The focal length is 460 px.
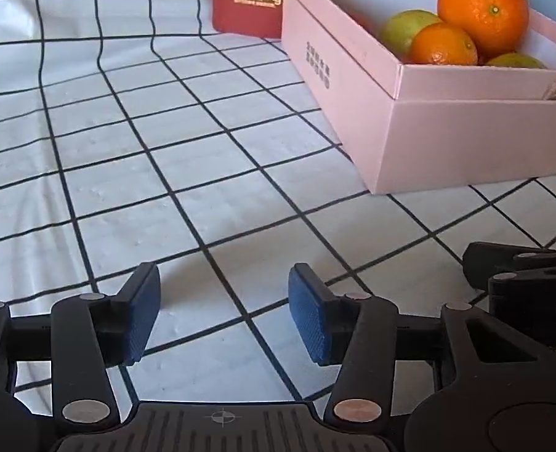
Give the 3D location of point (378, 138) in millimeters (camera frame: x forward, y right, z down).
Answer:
(207, 47, -39)

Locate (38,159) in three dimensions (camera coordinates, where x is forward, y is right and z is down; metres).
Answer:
(0.224, -0.129, -0.034)

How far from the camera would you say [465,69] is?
7.31 inches

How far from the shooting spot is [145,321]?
11.5 cm

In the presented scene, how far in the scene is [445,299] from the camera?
0.177m

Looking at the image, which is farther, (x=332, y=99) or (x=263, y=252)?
(x=332, y=99)

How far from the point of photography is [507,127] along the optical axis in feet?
0.697

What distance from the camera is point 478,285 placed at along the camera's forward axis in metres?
0.177

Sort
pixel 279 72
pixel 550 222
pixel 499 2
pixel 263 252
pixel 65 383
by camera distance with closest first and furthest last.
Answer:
pixel 65 383
pixel 263 252
pixel 550 222
pixel 499 2
pixel 279 72

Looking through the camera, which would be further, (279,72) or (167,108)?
(279,72)

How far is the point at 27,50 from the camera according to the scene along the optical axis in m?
0.270

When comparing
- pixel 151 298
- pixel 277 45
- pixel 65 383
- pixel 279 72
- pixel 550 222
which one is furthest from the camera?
pixel 277 45

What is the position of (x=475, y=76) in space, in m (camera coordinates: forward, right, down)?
(0.189, 0.092, -0.065)

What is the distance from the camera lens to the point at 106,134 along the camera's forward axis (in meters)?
0.247

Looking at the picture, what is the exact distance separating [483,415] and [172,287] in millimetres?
132

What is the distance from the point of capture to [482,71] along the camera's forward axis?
18.8cm

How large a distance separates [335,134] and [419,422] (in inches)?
8.50

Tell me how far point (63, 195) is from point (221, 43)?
21.5 cm

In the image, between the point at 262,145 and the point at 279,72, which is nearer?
the point at 262,145

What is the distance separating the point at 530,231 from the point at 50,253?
0.739 ft

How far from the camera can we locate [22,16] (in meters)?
0.263

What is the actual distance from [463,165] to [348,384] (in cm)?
18.0

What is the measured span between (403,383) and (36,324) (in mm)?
112
